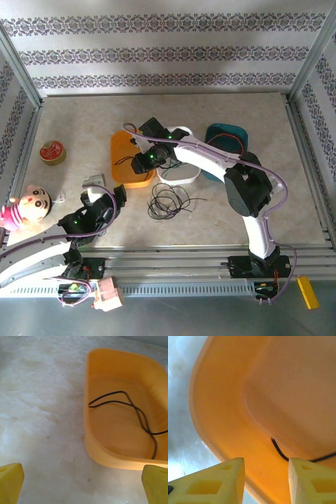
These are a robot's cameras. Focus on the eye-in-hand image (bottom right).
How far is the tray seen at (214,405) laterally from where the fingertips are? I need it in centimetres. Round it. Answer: 5 centimetres left.
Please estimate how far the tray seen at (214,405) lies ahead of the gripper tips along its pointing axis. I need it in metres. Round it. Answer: Roughly 0.08 metres.
